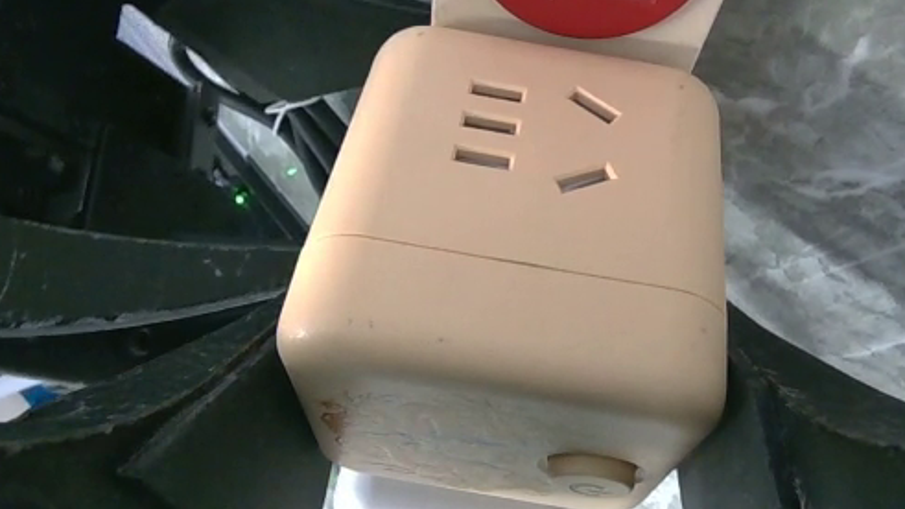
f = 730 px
The distance from the camera to the beige socket cube is 0.09 m.
A gripper closing on the beige socket cube needs an opening of about 0.05 m.
